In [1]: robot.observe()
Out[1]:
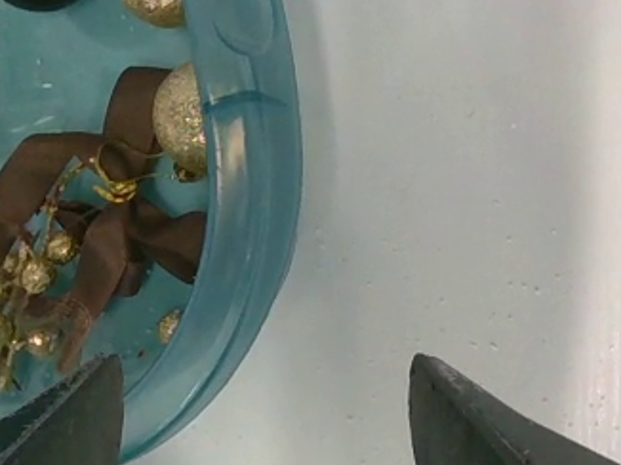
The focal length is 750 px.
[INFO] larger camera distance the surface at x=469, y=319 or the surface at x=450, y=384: the surface at x=469, y=319
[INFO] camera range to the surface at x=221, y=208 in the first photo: 18 cm
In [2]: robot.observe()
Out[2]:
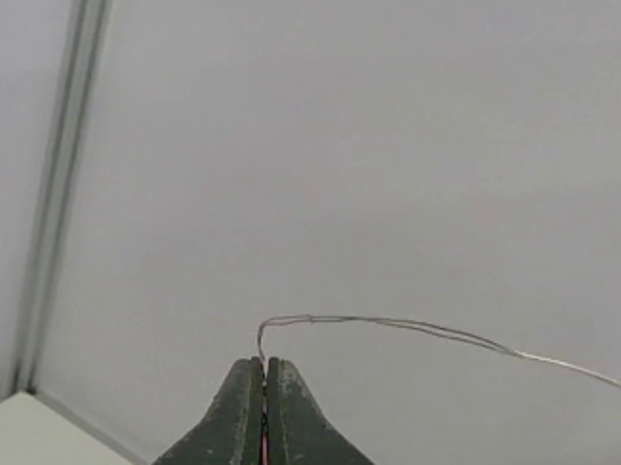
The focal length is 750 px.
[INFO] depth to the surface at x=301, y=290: 82 cm
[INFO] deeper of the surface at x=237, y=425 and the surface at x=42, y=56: the surface at x=42, y=56
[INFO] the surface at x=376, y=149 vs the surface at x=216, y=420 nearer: the surface at x=216, y=420
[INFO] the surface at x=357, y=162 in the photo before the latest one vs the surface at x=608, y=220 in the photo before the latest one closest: the surface at x=608, y=220 in the photo before the latest one
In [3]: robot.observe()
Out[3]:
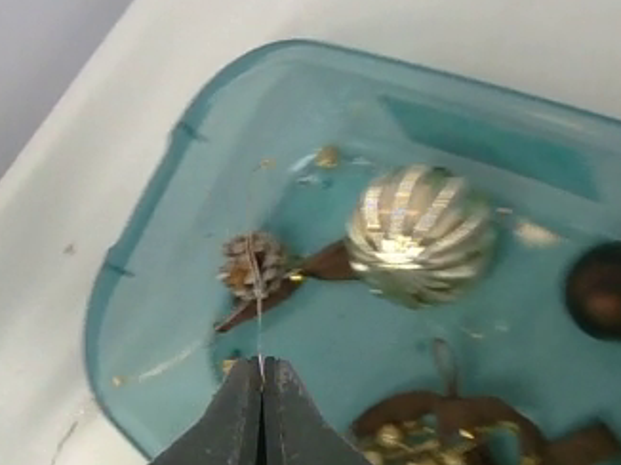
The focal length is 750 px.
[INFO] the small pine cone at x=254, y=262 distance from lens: 47 cm
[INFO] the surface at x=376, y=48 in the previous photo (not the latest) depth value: 73 cm
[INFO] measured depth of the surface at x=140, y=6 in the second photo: 84 cm
